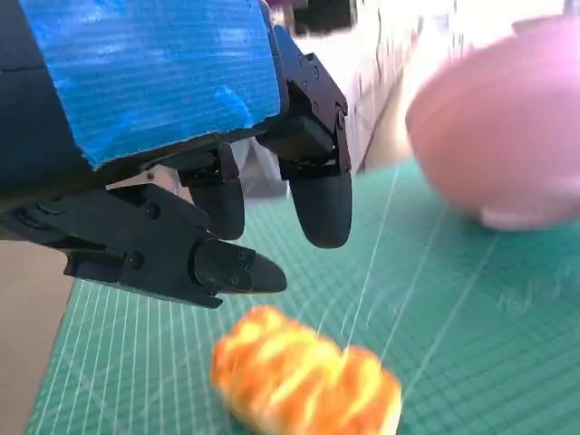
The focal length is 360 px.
The range offset of the surface at (567, 325) beyond the bread seen at (304, 381) is 5.9 cm.
The camera's distance to the surface at (288, 373) comes out to 17.6 cm.
Between the surface at (369, 402) and the surface at (437, 390), the one lying at greater depth is the surface at (437, 390).
The depth at the surface at (485, 301) is 26.0 cm.
